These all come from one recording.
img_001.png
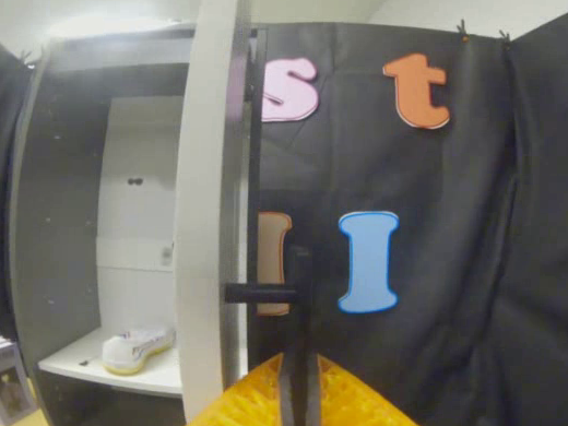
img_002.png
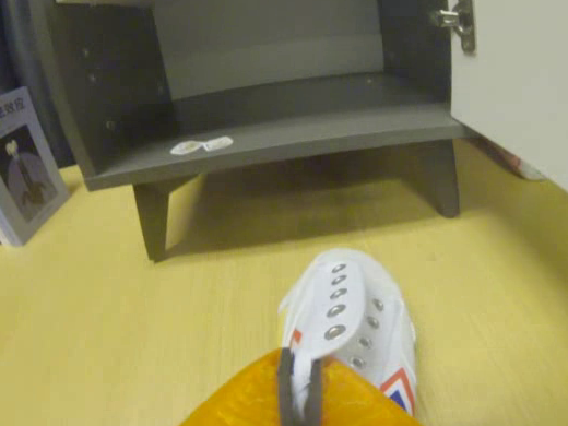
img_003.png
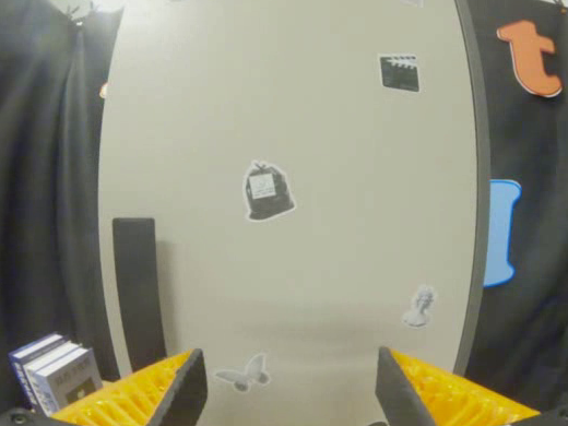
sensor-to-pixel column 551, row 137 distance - 28.2 inches
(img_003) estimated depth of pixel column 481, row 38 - 28.3 inches
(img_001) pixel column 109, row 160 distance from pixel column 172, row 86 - 9.9 inches
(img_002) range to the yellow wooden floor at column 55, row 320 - 12.2 inches
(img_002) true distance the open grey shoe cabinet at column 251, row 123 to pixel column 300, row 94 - 4.9 inches
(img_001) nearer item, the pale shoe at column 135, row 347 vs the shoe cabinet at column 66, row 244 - The pale shoe
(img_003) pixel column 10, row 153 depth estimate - 27.7 inches
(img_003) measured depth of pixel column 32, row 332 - 28.9 inches
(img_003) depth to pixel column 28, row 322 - 28.8 inches
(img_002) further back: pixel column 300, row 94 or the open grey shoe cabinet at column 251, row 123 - Pixel column 300, row 94
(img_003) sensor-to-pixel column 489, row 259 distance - 30.9 inches
